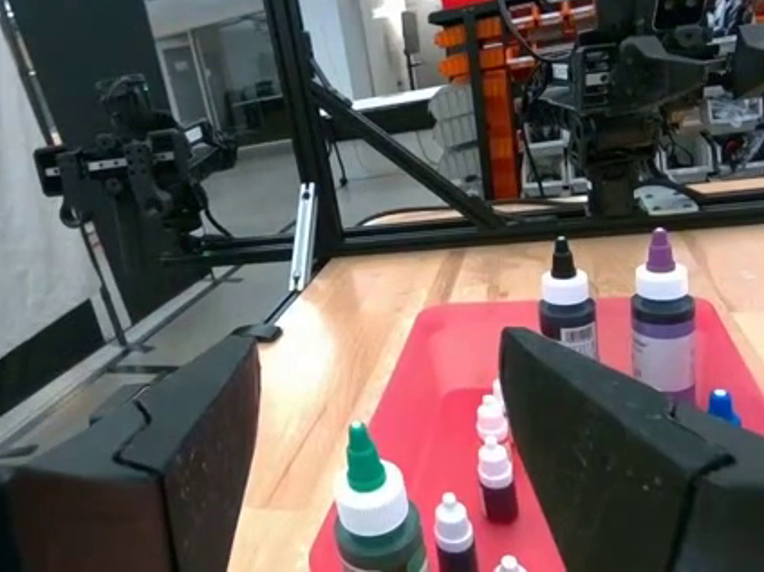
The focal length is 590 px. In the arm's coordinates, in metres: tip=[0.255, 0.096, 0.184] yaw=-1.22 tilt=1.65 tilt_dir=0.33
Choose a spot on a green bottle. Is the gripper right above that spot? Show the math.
Green bottle: at (378, 524)
Spot straight below the gripper: below the image
Offset right in the image ≈ -0.014 m
Offset up in the image ≈ 0.090 m
Image right, in the arm's axes = (cos(yaw), sin(yaw)) = (cos(-1.22), sin(-1.22)) = (0.344, -0.939)
Image up, in the arm's axes = (-sin(yaw), cos(yaw)) = (0.939, 0.344)
Move = offset right × image right + offset up × image up = -0.014 × (0.344, -0.939) + 0.090 × (0.939, 0.344) = (0.080, 0.044) m
Target = tip + move = (0.255, 0.096) + (0.080, 0.044) = (0.335, 0.140) m
Distance to move = √(0.080² + 0.044²) = 0.091 m
Lined up (within 0.02 m)? 0.091 ≥ 0.02, so no
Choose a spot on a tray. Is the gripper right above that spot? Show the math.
Tray: at (450, 358)
Spot straight below the gripper: below the image
Offset right in the image ≈ 0.051 m
Offset up in the image ≈ 0.297 m
Image right, in the arm's axes = (cos(yaw), sin(yaw)) = (cos(-1.22), sin(-1.22)) = (0.344, -0.939)
Image up, in the arm's axes = (-sin(yaw), cos(yaw)) = (0.939, 0.344)
Move = offset right × image right + offset up × image up = 0.051 × (0.344, -0.939) + 0.297 × (0.939, 0.344) = (0.296, 0.054) m
Target = tip + move = (0.255, 0.096) + (0.296, 0.054) = (0.551, 0.150) m
Distance to move = √(0.296² + 0.054²) = 0.301 m
Lined up (within 0.02 m)? 0.301 ≥ 0.02, so no
